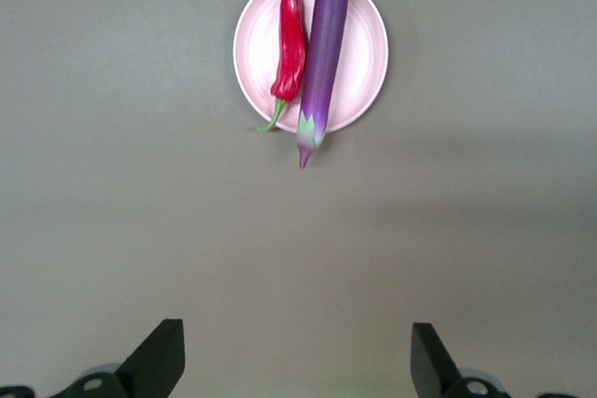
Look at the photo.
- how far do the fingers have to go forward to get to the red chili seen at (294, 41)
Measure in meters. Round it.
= 0.33
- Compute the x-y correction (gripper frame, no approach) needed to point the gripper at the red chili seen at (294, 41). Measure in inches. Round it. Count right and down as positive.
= -1, -9
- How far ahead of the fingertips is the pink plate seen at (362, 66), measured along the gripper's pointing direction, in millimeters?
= 371
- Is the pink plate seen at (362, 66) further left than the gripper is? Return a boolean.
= false
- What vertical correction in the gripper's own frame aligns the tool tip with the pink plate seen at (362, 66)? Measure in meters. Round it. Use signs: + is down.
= -0.21
